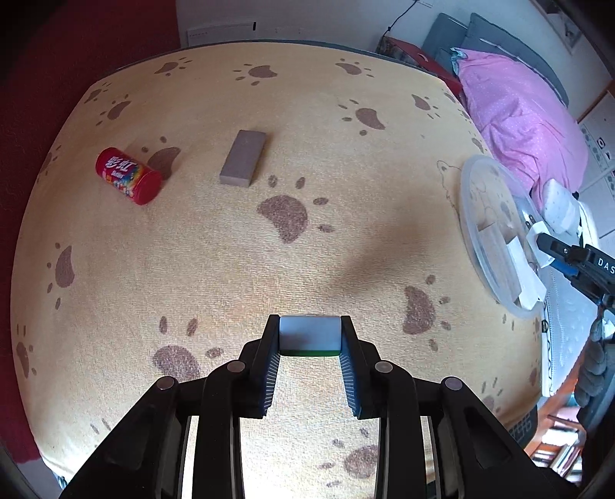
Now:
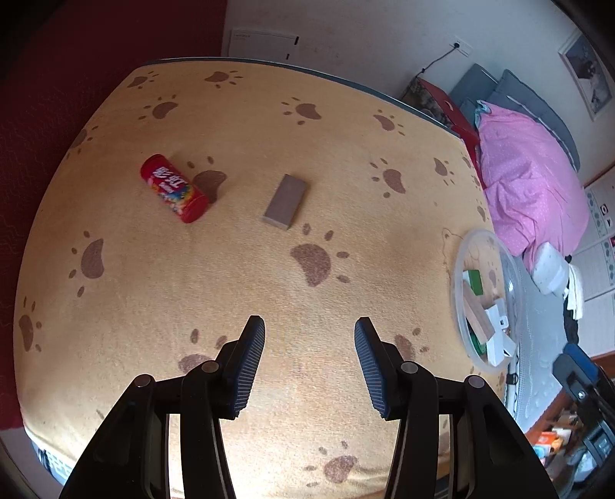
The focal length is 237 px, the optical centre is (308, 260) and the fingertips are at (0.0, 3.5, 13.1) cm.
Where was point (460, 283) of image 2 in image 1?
[471, 219]
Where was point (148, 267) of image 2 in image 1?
[111, 261]
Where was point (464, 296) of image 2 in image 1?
[479, 234]
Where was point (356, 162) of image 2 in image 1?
[322, 107]
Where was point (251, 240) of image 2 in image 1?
[211, 205]
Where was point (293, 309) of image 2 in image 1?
[269, 274]
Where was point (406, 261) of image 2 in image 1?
[400, 199]
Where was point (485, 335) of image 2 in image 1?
[512, 276]
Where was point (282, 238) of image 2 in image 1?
[245, 195]
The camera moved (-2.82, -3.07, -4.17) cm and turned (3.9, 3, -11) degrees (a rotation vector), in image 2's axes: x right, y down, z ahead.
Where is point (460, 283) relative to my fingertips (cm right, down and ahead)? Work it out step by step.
Same point in image 1: (471, 219)
Lens distortion: too large to triangulate
Depth ≈ 24.9 cm
Right of the camera ≈ 18.8 cm
Down from the camera ≈ 2.8 cm
From the fingertips = (right, down, depth) − fingertips = (18.8, 2.8, 24.9) − (0.0, 3.5, 13.1) = (18.8, -0.7, 11.8) cm
Would closing now pinch that exact spot? no
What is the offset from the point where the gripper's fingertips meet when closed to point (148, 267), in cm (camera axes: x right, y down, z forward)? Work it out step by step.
Same point in image 1: (111, 261)
Lens distortion: too large to triangulate
Depth ≈ 19.3 cm
Right of the camera ≈ -15.5 cm
Down from the camera ≈ 0.7 cm
From the fingertips = (right, down, depth) − fingertips = (-15.5, 0.7, 19.3) − (0.0, 3.5, 13.1) = (-15.5, -2.8, 6.2) cm
Would closing now pinch that exact spot? no
